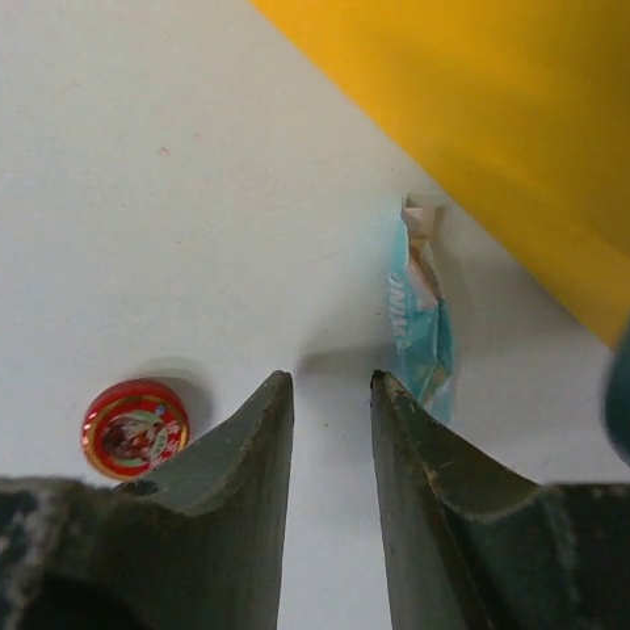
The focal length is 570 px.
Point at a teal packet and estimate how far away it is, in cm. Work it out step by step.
Pixel: (419, 307)
Edges: (390, 315), (446, 308)
Span in the image = √((446 − 390)² + (315 − 308)²) = 56 px
True span ≈ 1.6 cm
Distance = focal length × true span ÷ span in the image = 570 × 1.6 ÷ 56 = 16.3 cm
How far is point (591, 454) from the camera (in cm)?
21.5
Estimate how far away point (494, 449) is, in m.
0.195
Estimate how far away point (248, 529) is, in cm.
7.4
